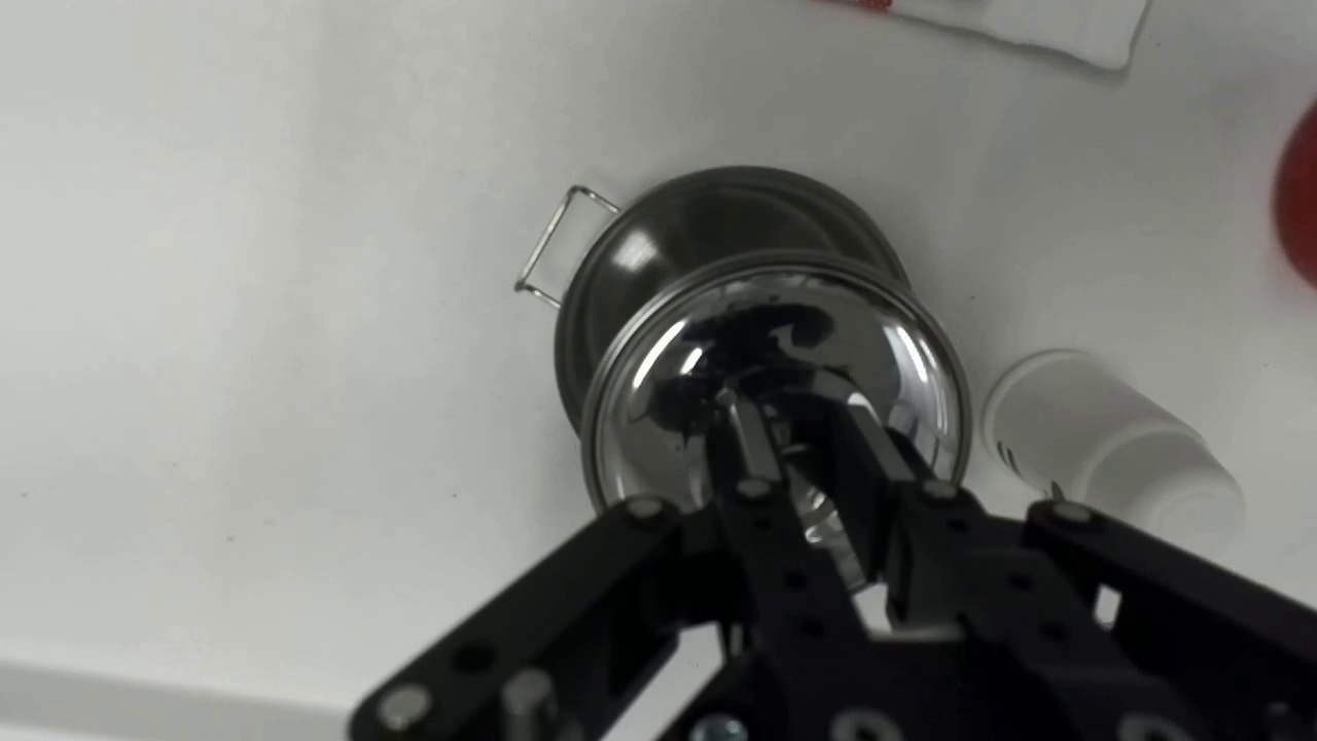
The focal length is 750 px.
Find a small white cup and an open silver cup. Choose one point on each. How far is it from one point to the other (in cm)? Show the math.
Small white cup: pixel (1106, 443), depth ≈ 20.1 cm
Open silver cup: pixel (709, 220), depth ≈ 21.0 cm
Gap in the image plane ≈ 12.2 cm
Depth gap = 21.0 - 20.1 = 0.9 cm
Distance = √(gap in the image plane² + depth gap²) = √(12.2² + 0.9²) = 12.2 cm
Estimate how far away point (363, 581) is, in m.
0.263
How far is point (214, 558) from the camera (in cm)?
25.8
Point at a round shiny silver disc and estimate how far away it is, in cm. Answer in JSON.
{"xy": [638, 431], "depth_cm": 17.7}
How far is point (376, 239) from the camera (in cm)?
22.7
